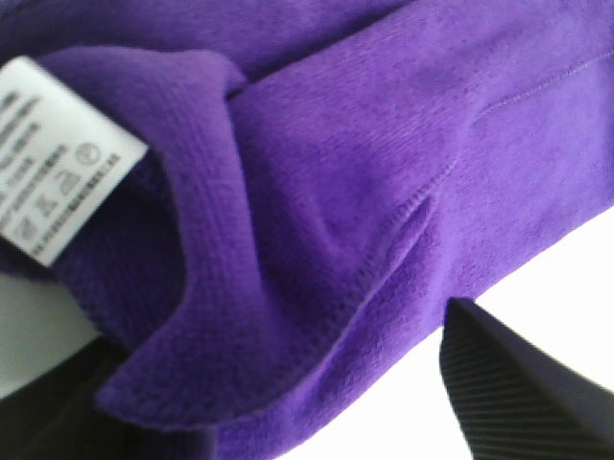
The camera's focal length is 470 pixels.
**Question:** sideways offset the towel seen at (365, 172) vs gripper
**Answer:** Right 16 millimeters

**Question:** What distance along the pointing axis separates the jaws from the towel seen at (365, 172)?
**Answer:** 18 millimeters

**Question:** How far is the towel seen at (365, 172) from the tool's pointing line, up or down, in the wrist camera image?
A) down 37 millimeters B) up 37 millimeters
**Answer:** B

